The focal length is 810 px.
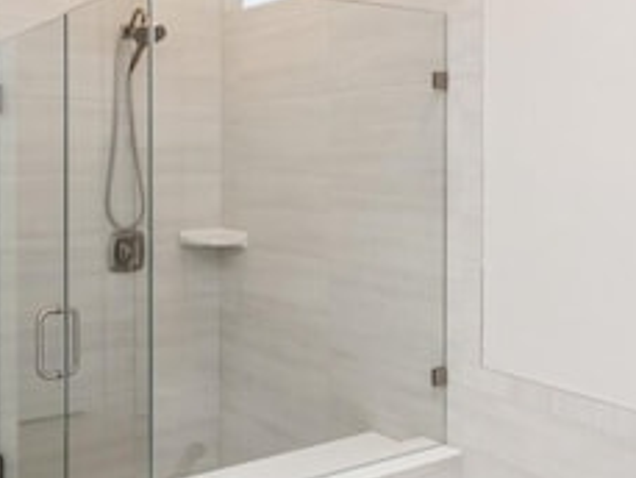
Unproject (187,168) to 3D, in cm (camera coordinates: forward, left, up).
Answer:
(239, 40, 22)

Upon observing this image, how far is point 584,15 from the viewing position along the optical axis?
6.49ft

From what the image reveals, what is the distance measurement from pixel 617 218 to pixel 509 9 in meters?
0.60

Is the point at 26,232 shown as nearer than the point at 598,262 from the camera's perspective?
No

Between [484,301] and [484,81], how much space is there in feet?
1.94

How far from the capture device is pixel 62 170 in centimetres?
237

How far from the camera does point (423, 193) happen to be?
2.41 m

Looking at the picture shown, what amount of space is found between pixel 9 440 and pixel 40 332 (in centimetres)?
48

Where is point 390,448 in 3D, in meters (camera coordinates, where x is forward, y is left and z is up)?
(2.41, -0.19, -0.59)

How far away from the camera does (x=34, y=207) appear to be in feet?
8.28

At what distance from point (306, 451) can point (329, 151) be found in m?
0.90

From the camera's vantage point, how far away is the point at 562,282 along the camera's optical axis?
210 cm

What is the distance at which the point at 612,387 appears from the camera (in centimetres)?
203

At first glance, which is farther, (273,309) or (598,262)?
(273,309)

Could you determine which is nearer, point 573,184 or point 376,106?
point 573,184

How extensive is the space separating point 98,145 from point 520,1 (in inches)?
47.4

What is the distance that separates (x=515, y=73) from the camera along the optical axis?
2.15 meters

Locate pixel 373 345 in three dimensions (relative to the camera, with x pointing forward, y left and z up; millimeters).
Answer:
(2529, -151, -314)

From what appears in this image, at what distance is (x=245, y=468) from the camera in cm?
226

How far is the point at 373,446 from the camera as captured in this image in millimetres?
2435

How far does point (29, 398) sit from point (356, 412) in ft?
3.52
